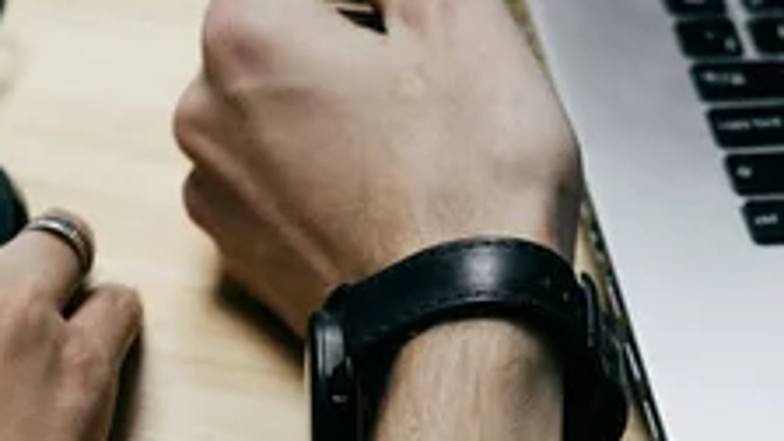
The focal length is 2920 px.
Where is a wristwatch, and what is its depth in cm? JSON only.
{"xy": [439, 302], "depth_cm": 73.4}
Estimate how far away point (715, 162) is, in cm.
79.5
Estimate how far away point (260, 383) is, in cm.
78.8
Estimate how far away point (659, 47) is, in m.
0.83
